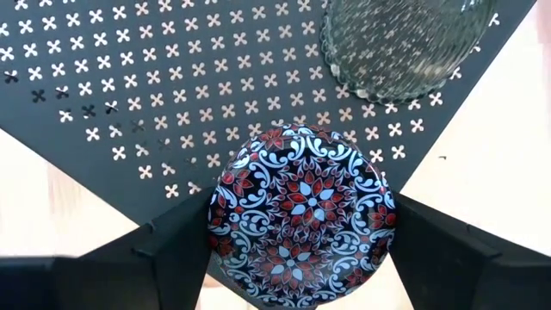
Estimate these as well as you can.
Farther one, pixel (537, 39) or the spot located at (301, 216)?
pixel (537, 39)
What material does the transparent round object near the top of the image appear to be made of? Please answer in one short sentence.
It appears to be made of clear glass or plastic.
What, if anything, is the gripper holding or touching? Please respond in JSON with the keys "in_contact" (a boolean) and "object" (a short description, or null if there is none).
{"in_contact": true, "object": "round object with a red, light blue and black floral pattern"}
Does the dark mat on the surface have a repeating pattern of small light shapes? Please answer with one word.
Yes
